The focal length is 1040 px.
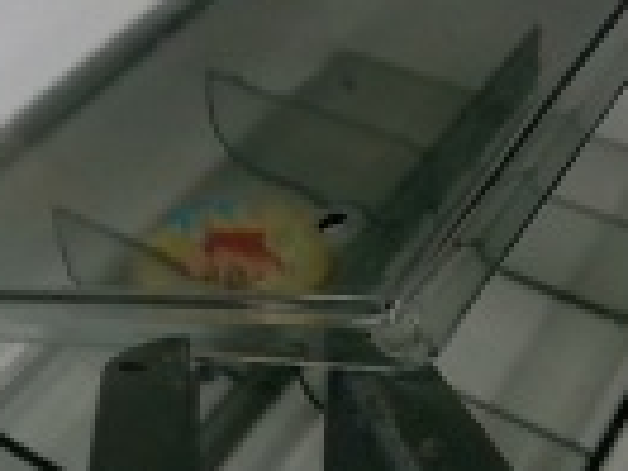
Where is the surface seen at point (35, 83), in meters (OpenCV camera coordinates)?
(-0.082, -0.044, 0.299)

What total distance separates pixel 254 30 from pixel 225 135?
0.086 feet

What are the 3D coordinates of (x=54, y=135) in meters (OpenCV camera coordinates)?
(-0.054, -0.020, 0.211)

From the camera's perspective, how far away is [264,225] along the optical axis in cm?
24.9

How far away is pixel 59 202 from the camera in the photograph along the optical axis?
21.9cm

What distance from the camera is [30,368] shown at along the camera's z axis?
218 millimetres

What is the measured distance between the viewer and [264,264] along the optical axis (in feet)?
0.777

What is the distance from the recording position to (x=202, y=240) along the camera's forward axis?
24.4 centimetres

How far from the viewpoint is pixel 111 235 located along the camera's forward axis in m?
0.232

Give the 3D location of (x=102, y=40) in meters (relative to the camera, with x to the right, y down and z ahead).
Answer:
(-0.065, -0.059, 0.317)

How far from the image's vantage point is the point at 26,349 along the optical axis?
0.222m

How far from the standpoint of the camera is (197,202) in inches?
10.12

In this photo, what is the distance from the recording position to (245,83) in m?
0.262
